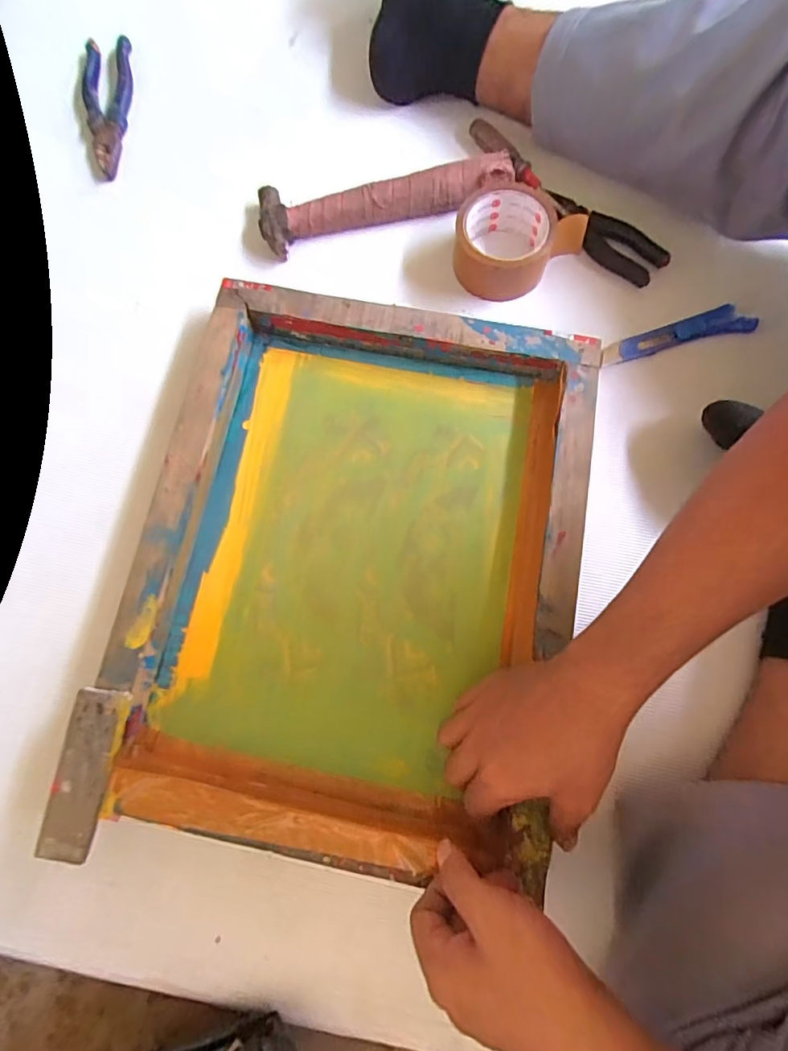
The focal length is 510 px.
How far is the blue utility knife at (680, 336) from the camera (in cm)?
49.5
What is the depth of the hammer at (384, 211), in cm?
52.3
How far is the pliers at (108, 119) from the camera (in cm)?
59.5
